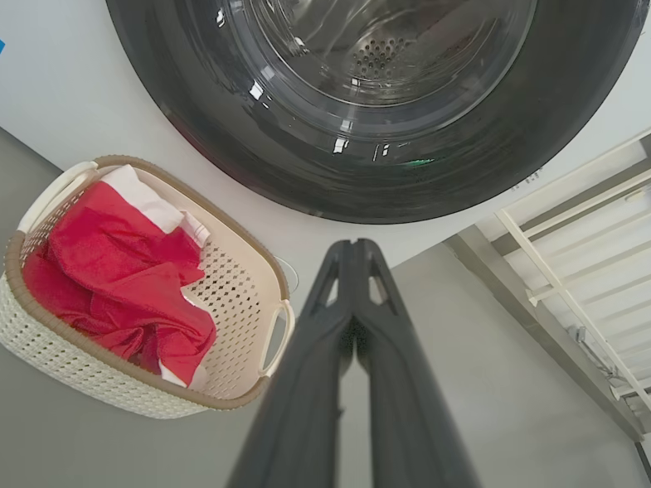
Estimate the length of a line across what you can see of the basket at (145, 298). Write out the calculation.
True span: about 25.2 cm
Endpoints: (92, 396), (201, 196)
Apparent span = sqrt((201 - 92)^2 + (396 - 196)^2) = 228 px
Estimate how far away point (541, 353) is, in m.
1.955
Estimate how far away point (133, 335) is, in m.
0.404
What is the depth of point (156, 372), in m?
0.385
